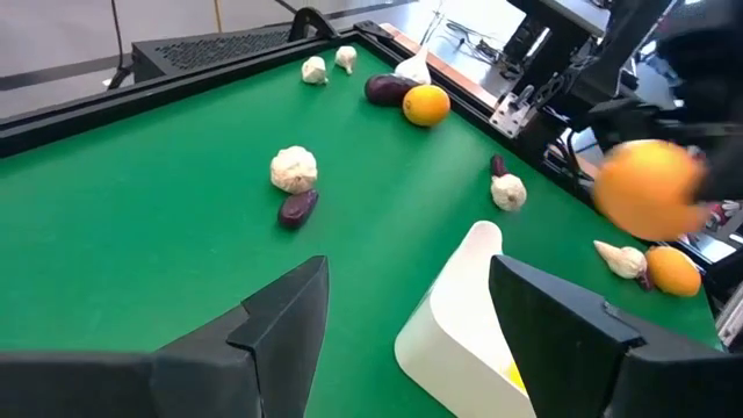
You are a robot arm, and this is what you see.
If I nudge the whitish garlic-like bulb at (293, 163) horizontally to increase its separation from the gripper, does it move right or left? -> left
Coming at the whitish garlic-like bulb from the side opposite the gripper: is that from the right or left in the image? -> left
